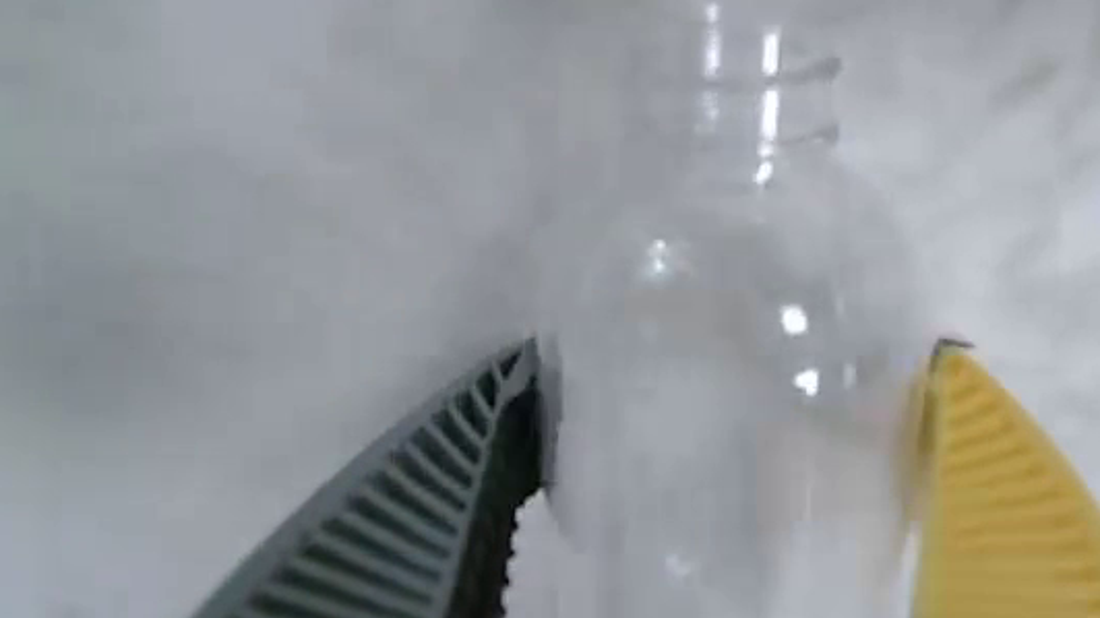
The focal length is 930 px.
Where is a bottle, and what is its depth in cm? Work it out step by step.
Location: (732, 342)
Opposite edges: (544, 362), (921, 362)
Apparent size = 921 - 544 = 377 px
Physical size ≈ 4.9 cm
Depth = focal length · physical size / apparent size = 930 · 4.9 / 377 = 12.1 cm
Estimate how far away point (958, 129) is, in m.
0.118
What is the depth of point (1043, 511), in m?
0.094
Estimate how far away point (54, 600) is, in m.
0.142
